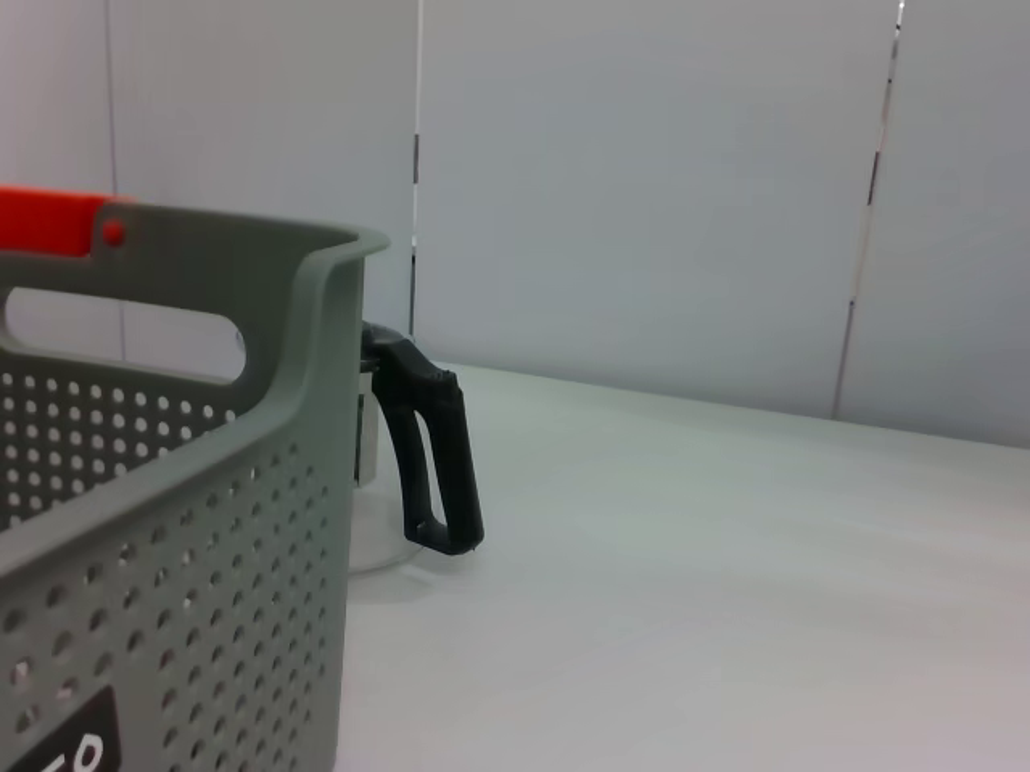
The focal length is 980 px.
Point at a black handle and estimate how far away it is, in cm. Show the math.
Location: (409, 385)
Edges: (405, 338), (454, 554)
Apparent span = sqrt((454 - 405)^2 + (554 - 338)^2) = 221 px
Real span ≈ 11.1 cm
Depth = focal length * real span / apparent span = 980 * 11.1 / 221 = 49.2 cm
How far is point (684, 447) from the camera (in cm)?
73.6
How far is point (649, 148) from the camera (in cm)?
82.9
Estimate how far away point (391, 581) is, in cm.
50.6
